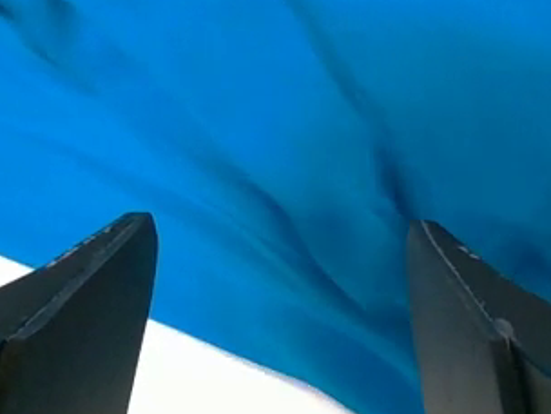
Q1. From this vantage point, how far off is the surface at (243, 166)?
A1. 233 millimetres

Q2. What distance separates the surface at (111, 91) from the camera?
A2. 240 millimetres

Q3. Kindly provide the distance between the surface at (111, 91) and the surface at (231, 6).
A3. 54 millimetres

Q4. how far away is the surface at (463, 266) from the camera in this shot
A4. 114 millimetres

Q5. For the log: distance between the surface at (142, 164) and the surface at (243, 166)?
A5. 38 millimetres

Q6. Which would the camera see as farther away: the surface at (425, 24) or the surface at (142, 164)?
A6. the surface at (142, 164)

